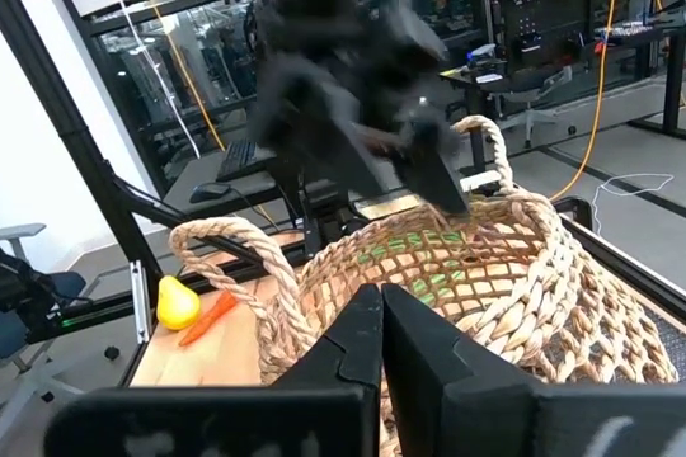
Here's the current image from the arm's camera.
- the basket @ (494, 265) along-axis distance ahead of gripper: 32 cm
- the basket offset left or right of the jaws: Right by 15 cm
